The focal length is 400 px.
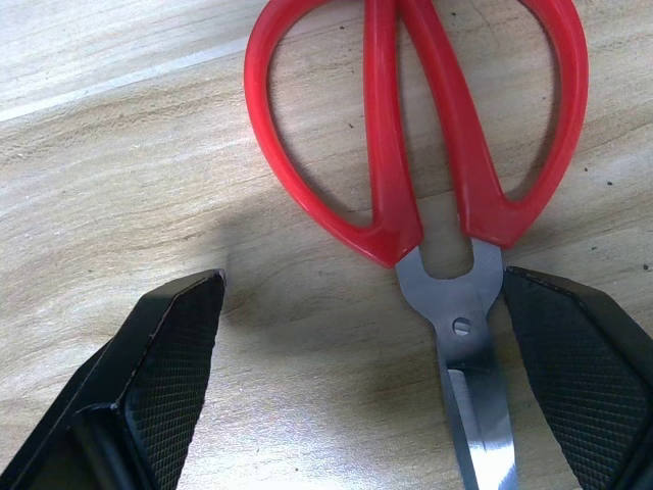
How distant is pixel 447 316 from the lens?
0.324ft

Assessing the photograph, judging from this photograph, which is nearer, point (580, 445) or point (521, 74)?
point (580, 445)

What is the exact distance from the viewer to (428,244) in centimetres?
10.3

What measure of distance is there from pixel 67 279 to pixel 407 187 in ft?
0.31

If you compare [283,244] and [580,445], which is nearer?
[580,445]

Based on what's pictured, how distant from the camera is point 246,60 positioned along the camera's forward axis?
0.11m

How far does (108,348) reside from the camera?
0.07m

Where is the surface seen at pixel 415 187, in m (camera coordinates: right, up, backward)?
(0.024, 0.016, -0.106)

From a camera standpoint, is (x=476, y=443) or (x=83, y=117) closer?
(x=476, y=443)

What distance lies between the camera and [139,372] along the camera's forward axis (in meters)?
0.06

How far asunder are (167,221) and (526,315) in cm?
9.2

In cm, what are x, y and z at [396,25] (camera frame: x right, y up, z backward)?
(2.0, 6.3, -11.2)

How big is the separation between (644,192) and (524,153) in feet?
0.10

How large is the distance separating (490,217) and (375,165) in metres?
0.03

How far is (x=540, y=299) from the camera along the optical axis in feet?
0.27

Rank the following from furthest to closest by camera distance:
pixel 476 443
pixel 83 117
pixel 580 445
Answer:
pixel 83 117
pixel 476 443
pixel 580 445

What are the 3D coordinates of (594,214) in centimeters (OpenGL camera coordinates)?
(6.8, 0.9, -10.1)

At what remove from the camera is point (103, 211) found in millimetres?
113

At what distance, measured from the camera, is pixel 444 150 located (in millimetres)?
107

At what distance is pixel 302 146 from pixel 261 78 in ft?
0.07

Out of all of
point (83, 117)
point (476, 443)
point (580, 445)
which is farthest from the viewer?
point (83, 117)

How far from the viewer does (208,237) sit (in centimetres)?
10.8

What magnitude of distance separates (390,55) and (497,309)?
72mm
